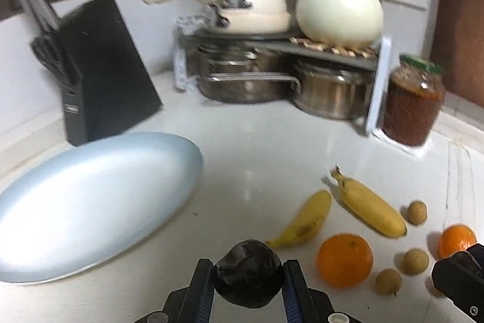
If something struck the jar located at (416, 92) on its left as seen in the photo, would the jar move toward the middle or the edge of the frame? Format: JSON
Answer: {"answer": "the edge"}
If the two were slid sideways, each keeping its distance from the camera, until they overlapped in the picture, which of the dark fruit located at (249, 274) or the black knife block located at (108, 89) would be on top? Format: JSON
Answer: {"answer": "the dark fruit"}
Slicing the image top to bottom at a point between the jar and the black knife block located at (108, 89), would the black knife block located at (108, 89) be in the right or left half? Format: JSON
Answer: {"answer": "left"}
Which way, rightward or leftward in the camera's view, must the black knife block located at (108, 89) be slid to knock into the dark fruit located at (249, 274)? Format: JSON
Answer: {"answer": "rightward"}
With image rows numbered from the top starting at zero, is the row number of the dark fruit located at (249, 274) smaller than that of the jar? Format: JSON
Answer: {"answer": "no"}
